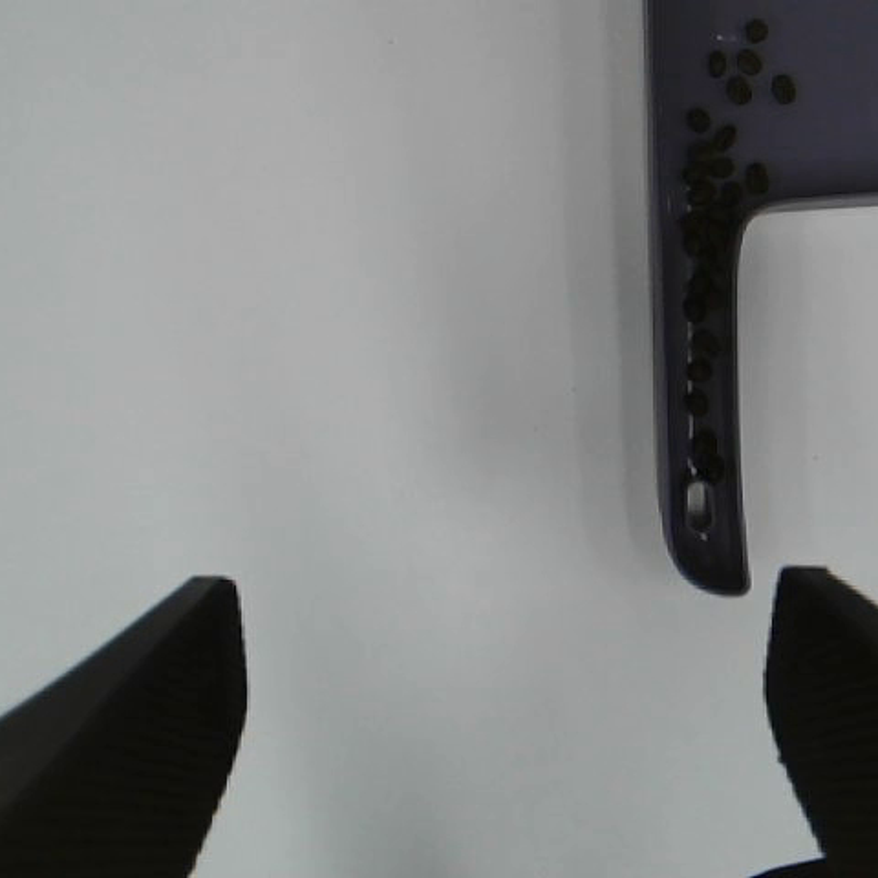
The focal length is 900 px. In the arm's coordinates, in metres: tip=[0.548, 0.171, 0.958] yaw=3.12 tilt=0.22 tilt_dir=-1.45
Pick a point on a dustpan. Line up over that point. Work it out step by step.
Dustpan: pixel (835, 110)
Where the gripper would land: (509, 394)
Offset right in the image ≈ 0.120 m
Offset up in the image ≈ 0.111 m
Image right, in the arm's axes = (cos(yaw), sin(yaw)) = (cos(3.12), sin(3.12)) = (-1.000, 0.022)
Image up, in the arm's axes = (-sin(yaw), cos(yaw)) = (-0.022, -1.000)
Move = offset right · image right + offset up · image up = 0.120 · (-1.000, 0.022) + 0.111 · (-0.022, -1.000) = (-0.122, -0.108) m
Goal = tip + move = (0.548, 0.171) + (-0.122, -0.108) = (0.426, 0.063) m
Distance to move = √((-0.122)² + (-0.108)²) = 0.163 m
Already lined up (within 0.02 m)? 0.163 ≥ 0.02, so no
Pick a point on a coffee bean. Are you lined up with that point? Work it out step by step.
Coffee bean: pixel (727, 196)
Where the gripper would land: (509, 394)
Offset right in the image ≈ 0.078 m
Offset up in the image ≈ 0.077 m
Image right, in the arm's axes = (cos(yaw), sin(yaw)) = (cos(3.12), sin(3.12)) = (-1.000, 0.022)
Image up, in the arm's axes = (-sin(yaw), cos(yaw)) = (-0.022, -1.000)
Move = offset right · image right + offset up · image up = 0.078 · (-1.000, 0.022) + 0.077 · (-0.022, -1.000) = (-0.080, -0.075) m
Goal = tip + move = (0.548, 0.171) + (-0.080, -0.075) = (0.468, 0.096) m
Distance to move = √((-0.080)² + (-0.075)²) = 0.110 m
Lined up (within 0.02 m)? 0.110 ≥ 0.02, so no
